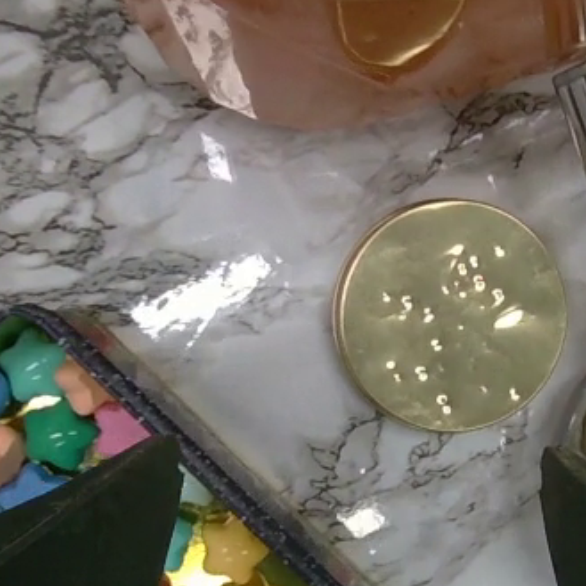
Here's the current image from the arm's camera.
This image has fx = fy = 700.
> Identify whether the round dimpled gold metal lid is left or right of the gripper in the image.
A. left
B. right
B
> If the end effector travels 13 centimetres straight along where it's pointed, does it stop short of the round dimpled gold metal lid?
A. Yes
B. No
B
